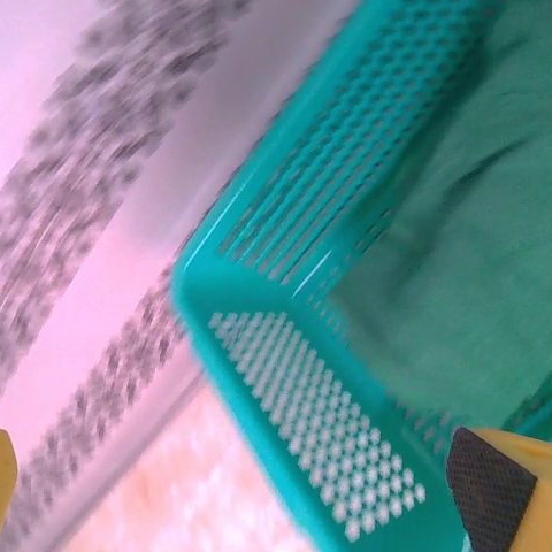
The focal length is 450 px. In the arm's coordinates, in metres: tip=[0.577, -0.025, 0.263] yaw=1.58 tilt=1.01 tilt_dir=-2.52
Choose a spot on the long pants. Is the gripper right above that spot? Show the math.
Long pants: pixel (464, 219)
Where the gripper would land: (462, 438)
Error right in the picture ~ 0.018 m
Error up in the picture ~ 0.098 m
Picture right, in the arm's axes = (cos(yaw), sin(yaw)) = (cos(1.58), sin(1.58)) = (-0.009, 1.000)
Picture up, in the arm's axes = (-sin(yaw), cos(yaw)) = (-1.000, -0.009)
Move = error right * picture right + error up * picture up = 0.018 * (-0.009, 1.000) + 0.098 * (-1.000, -0.009) = (-0.098, 0.017) m
Target = tip + move = (0.577, -0.025) + (-0.098, 0.017) = (0.479, -0.008) m
Length of the move = sqrt((-0.098)**2 + 0.017**2) = 0.099 m
Lined up (within 0.02 m)? 0.099 >= 0.02, so no
